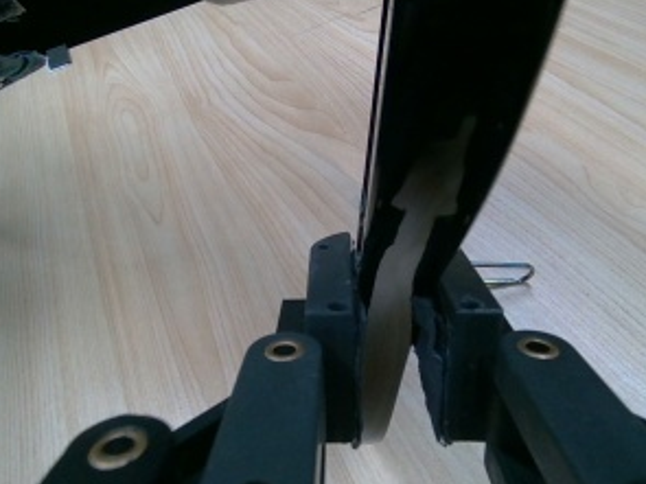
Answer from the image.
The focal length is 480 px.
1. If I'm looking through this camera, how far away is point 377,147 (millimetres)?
~60 mm
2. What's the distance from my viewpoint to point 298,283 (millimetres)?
~249 mm
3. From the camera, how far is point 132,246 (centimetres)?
~29.0 cm
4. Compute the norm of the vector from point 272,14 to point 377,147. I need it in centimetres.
~46.4 cm
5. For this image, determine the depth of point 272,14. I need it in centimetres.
~46.8 cm
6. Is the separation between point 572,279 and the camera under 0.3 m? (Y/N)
Y
